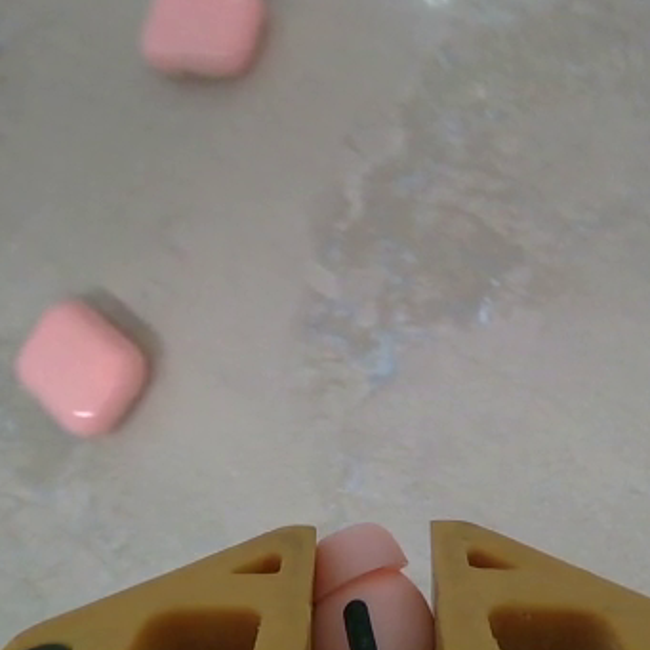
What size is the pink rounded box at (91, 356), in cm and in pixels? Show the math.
Real size ≈ 4.3 cm
Edges: (46, 407), (116, 328)
Apparent size = √((116 − 46)² + (407 − 328)²) = 106 px
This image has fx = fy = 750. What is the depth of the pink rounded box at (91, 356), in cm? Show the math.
Distance from the camera = focal length × real size ÷ apparent size = 750 × 4.3 ÷ 106 = 30.4 cm
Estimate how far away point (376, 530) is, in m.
0.093
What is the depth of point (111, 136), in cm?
37.1
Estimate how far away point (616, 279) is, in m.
0.265
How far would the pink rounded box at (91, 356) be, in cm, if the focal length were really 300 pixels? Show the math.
Distance from the camera = focal length × real size ÷ apparent size = 300 × 4.3 ÷ 106 = 12.2 cm
